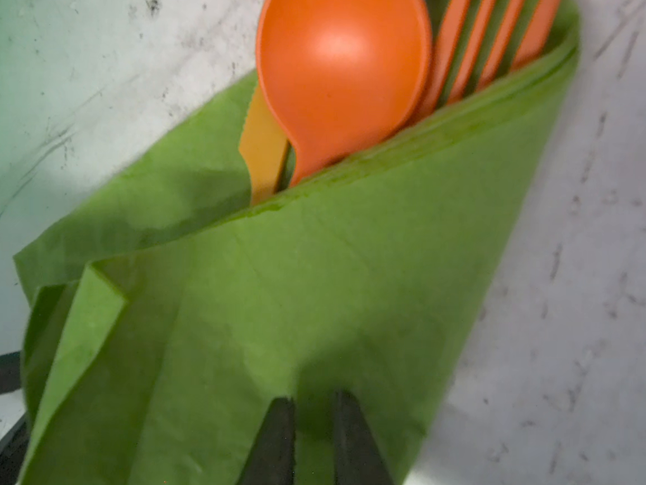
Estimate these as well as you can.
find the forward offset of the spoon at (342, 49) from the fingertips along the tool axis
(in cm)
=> 2.8cm in the pointing direction.
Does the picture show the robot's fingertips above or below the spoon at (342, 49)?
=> In the picture, the robot's fingertips are below the spoon at (342, 49).
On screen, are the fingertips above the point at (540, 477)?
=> Yes.
